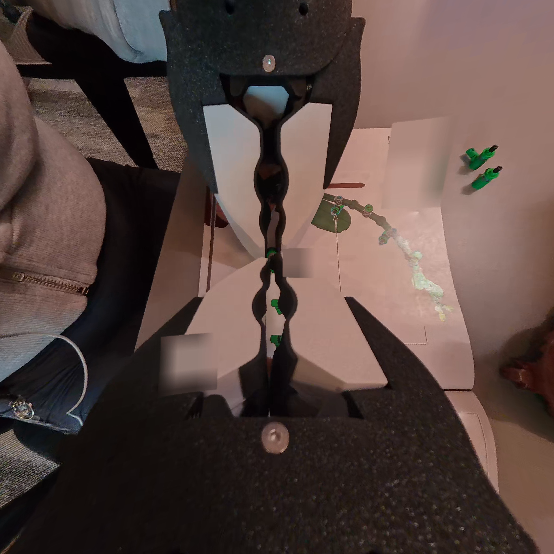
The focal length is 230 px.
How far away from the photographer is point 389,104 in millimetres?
197

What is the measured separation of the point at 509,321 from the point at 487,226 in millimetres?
68

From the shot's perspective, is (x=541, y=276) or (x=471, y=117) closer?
(x=541, y=276)

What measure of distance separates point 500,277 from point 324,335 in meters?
0.162

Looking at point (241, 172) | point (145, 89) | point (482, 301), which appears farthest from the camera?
point (145, 89)

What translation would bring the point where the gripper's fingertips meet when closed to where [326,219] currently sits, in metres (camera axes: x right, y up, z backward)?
(0.038, 0.033, -0.031)

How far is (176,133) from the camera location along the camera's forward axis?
104.9cm

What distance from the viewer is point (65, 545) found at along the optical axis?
37mm

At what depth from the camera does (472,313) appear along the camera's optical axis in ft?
0.510

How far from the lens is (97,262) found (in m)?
0.230

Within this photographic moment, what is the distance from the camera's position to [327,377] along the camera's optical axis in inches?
2.57

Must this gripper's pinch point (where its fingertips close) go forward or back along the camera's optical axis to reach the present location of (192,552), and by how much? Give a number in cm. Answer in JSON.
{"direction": "back", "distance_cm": 10.7}

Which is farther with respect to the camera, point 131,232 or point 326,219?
point 131,232

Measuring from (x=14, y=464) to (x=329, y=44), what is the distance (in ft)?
4.293

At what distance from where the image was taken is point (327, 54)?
104 mm

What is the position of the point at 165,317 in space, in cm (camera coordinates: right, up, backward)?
(-7.7, -2.8, -16.0)

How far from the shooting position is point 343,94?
0.114 m

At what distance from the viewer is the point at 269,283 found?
118 mm

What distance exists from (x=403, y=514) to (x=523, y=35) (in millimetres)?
369

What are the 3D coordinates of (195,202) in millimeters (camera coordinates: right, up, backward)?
(-63, 58, -181)

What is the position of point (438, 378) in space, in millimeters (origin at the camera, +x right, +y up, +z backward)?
(100, -63, -143)

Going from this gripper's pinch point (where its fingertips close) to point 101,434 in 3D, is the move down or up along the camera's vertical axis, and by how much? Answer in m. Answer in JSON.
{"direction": "down", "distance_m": 0.046}

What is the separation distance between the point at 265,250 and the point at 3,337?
0.202 metres

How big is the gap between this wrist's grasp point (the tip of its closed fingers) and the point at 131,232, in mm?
211

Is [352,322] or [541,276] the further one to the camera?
[541,276]

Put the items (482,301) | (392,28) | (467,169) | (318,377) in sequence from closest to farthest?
(318,377) → (482,301) → (467,169) → (392,28)

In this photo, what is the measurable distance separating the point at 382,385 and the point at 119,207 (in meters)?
0.313
